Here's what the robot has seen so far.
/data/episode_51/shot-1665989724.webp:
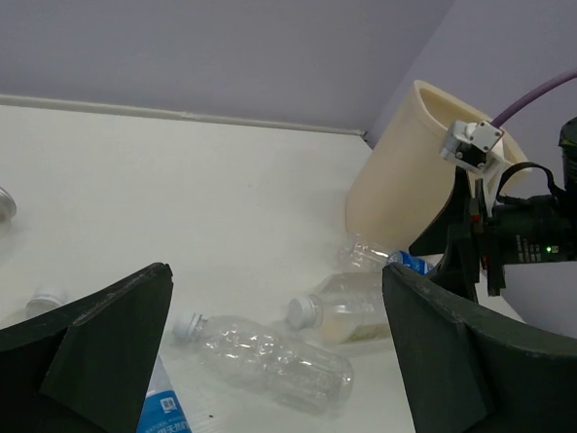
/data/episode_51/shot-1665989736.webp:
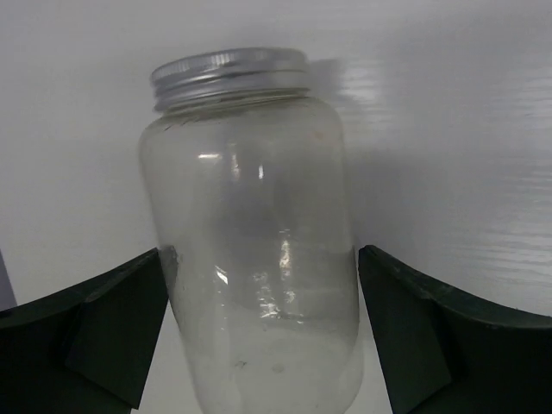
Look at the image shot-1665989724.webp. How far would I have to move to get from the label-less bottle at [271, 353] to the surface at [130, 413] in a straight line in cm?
38.0 centimetres.
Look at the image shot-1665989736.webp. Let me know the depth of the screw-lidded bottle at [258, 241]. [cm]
12.7 centimetres.
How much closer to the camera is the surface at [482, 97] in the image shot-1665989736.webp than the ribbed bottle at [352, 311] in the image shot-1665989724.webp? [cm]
46.0 centimetres.
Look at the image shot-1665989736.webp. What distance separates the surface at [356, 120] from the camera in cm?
13.9 centimetres.
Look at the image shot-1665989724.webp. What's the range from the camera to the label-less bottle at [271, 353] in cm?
47.3 centimetres.
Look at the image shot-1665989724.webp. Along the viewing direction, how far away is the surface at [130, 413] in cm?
11.0 centimetres.
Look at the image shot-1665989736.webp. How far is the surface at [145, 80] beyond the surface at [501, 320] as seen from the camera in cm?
10.6 centimetres.
